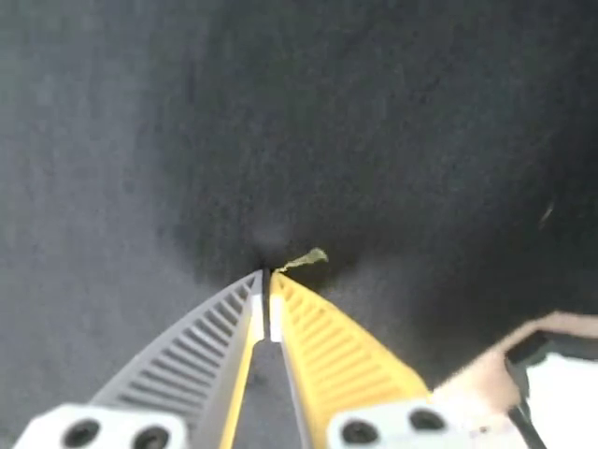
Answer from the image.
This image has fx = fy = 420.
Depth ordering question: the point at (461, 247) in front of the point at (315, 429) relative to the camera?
no
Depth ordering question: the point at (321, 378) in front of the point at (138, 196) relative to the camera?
yes
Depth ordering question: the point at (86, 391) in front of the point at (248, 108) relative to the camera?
no
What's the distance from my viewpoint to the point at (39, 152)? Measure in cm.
Estimated at 11.1 centimetres.
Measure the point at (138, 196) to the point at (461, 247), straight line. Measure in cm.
About 9.8 centimetres, straight-line.
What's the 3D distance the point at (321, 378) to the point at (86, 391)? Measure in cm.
Approximately 10.5 centimetres.
